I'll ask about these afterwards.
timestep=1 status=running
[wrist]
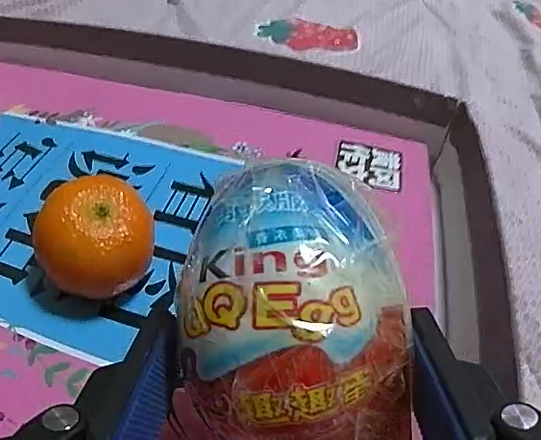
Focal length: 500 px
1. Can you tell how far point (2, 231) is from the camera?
approx. 17.2 centimetres
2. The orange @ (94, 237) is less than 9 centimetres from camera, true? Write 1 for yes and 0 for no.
0
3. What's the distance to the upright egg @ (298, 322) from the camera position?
approx. 8.9 centimetres
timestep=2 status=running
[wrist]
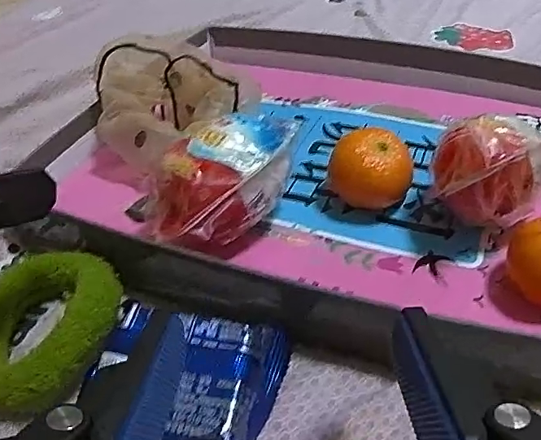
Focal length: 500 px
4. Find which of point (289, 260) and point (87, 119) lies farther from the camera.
point (87, 119)
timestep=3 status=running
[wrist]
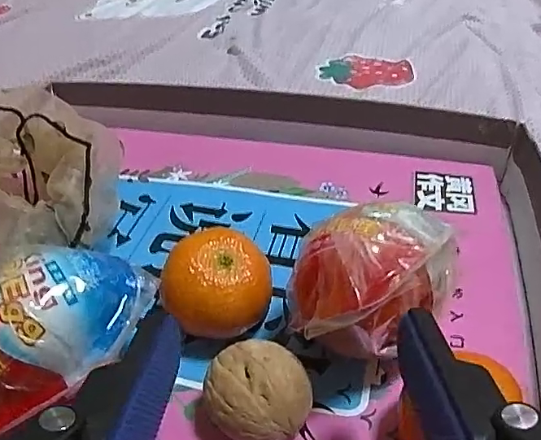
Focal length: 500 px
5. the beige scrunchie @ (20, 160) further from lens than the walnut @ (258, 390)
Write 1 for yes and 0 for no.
1
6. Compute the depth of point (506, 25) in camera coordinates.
approx. 42.3 centimetres
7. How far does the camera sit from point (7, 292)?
approx. 13.3 centimetres
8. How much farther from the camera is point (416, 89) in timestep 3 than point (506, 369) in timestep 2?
18.5 centimetres
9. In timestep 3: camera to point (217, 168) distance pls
approx. 26.7 centimetres
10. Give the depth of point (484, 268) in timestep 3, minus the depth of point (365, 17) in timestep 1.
-17.2 centimetres
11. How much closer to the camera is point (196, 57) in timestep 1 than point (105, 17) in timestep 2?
22.7 centimetres
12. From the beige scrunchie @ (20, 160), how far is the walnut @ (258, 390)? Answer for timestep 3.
approx. 15.9 centimetres
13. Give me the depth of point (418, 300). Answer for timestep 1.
approx. 17.1 centimetres
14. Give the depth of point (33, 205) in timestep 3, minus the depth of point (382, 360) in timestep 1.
11.5 centimetres
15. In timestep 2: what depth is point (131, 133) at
approx. 25.3 centimetres
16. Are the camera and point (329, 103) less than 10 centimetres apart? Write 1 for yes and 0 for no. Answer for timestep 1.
0
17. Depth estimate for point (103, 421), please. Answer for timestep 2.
approx. 8.0 centimetres
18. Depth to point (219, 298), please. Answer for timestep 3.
approx. 16.4 centimetres
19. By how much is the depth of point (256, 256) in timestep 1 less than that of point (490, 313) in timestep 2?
8.6 centimetres
